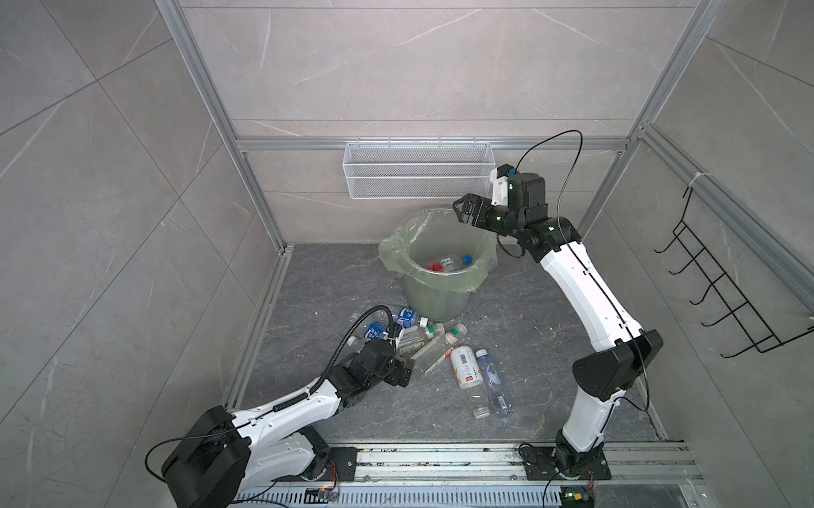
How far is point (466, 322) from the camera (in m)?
1.008
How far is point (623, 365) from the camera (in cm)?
44.9
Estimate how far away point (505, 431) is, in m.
0.802
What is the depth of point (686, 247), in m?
0.774
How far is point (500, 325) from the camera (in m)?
1.000
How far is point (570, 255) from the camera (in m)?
0.524
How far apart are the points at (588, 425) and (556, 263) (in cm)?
32.7
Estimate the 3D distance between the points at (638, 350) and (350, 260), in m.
0.935
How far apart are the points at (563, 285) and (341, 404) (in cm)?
46.4
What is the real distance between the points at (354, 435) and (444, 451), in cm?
23.5
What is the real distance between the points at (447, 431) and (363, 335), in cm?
35.5
